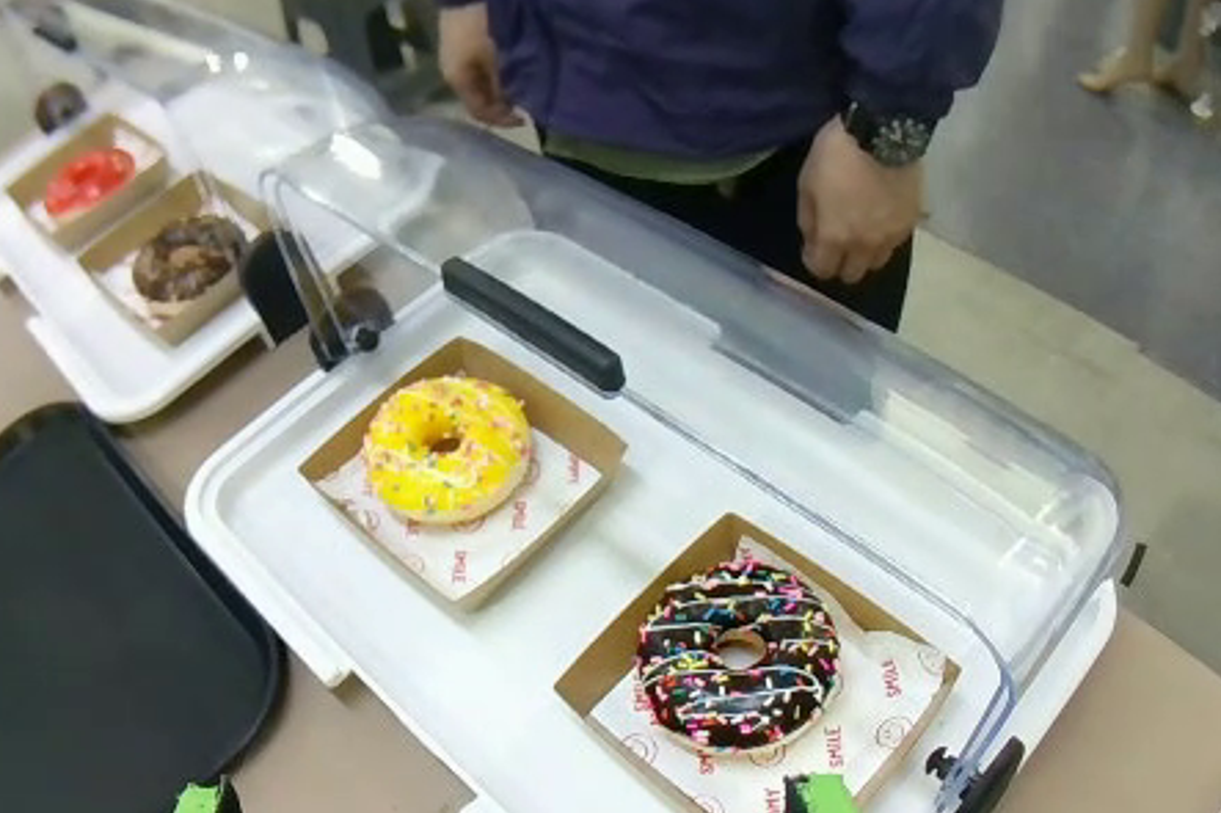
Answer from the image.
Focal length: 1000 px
Measured side to side, is the yellow donut larger than 200 millimeters? Reply YES or NO.
Answer: NO
If I'm looking through this camera, how far away is the white display tray at x=119, y=367?
Answer: Somewhere near 680 millimeters.
Depth-wise, the white paper at x=891, y=673 or the yellow donut: which comes first?
Answer: That's the white paper.
I'd like to know the distance between the white display tray at x=119, y=367 and the white paper at x=891, y=673.
Answer: It's about 565 millimeters.
